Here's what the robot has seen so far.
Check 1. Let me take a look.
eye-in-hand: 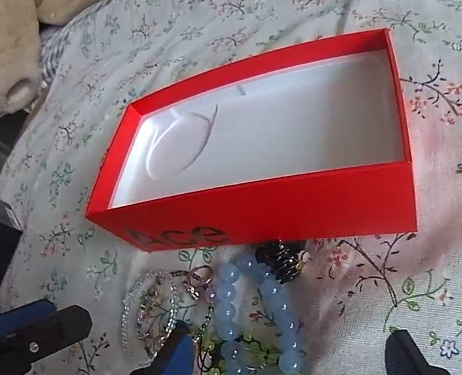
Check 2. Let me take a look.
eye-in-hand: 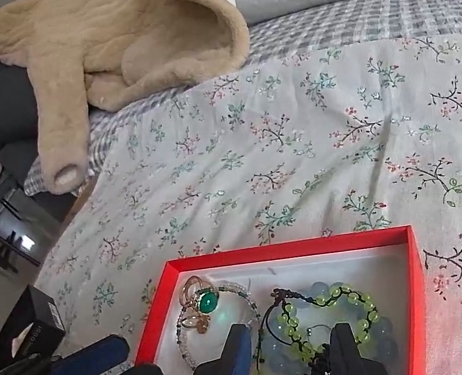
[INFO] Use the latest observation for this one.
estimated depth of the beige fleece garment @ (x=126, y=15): 877 mm
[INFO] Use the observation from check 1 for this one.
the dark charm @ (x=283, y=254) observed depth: 176 mm
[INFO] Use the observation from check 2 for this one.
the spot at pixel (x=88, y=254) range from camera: 451 mm
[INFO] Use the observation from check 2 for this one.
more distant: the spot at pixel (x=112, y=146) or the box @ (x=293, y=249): the spot at pixel (x=112, y=146)
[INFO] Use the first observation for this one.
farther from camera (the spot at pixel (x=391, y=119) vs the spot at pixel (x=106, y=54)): the spot at pixel (x=106, y=54)
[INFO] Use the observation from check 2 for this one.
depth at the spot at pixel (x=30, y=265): 1819 mm
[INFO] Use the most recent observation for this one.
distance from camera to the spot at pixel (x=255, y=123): 450 mm
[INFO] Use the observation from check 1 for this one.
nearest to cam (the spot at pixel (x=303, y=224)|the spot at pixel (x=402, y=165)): the spot at pixel (x=402, y=165)
